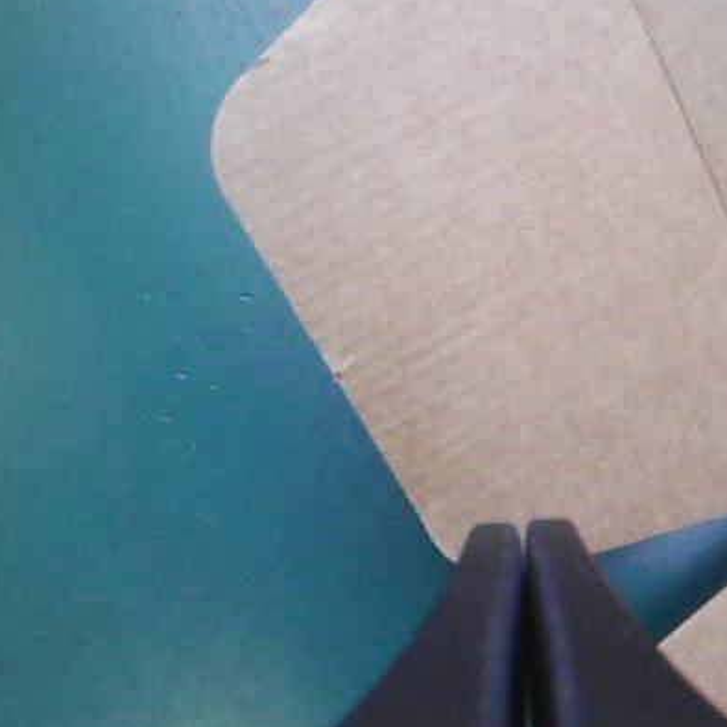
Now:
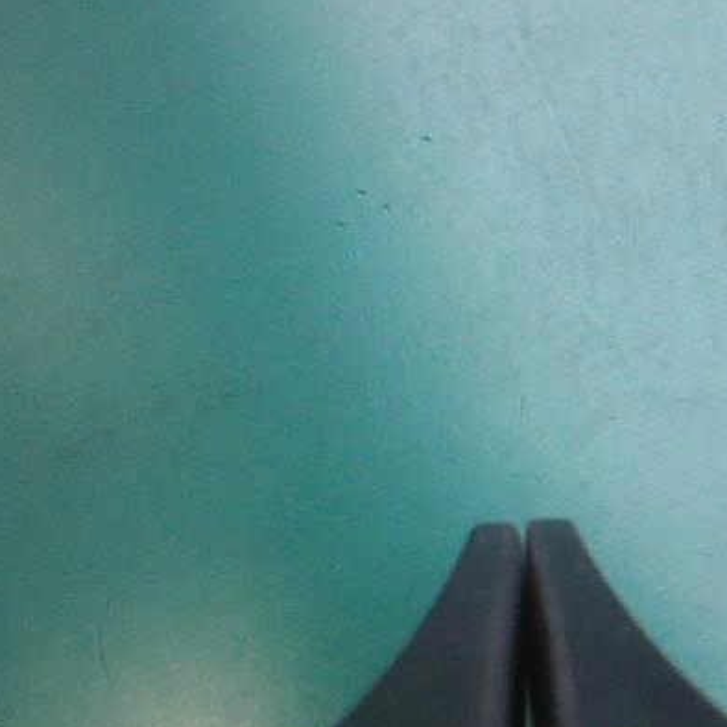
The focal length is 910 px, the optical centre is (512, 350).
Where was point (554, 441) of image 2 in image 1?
hidden
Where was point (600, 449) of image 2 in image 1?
hidden
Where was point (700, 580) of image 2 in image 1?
out of view
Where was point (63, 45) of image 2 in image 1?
out of view
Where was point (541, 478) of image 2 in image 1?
hidden
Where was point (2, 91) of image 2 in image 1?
out of view
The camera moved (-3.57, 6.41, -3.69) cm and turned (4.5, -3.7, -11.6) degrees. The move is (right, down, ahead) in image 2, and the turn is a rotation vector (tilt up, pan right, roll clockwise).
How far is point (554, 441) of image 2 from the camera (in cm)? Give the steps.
In image 1: hidden, so can't triangulate
Estimated depth ~ 29.2 cm
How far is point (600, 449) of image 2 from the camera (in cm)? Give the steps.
In image 1: hidden, so can't triangulate
Estimated depth ~ 29.1 cm
